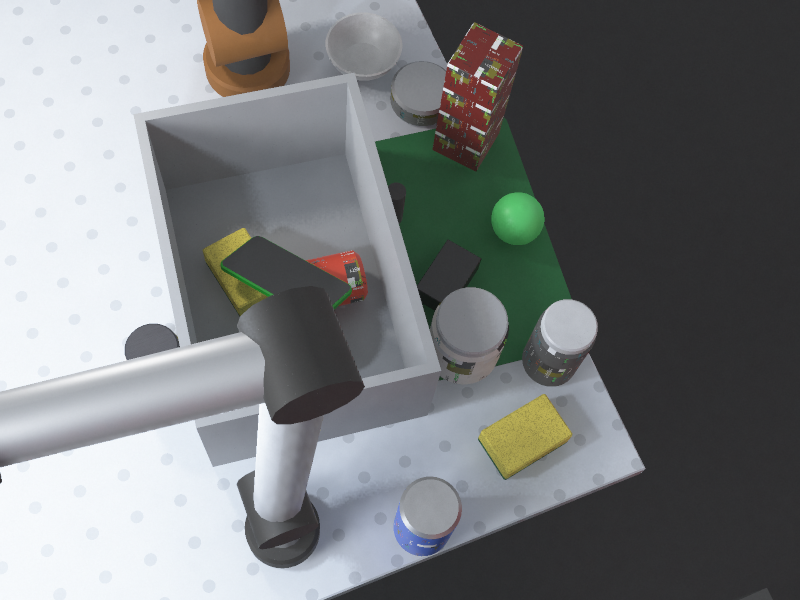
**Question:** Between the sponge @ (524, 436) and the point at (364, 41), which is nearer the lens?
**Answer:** sponge @ (524, 436)

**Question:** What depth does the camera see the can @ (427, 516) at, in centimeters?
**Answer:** 112

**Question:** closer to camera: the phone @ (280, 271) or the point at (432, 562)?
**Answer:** phone @ (280, 271)

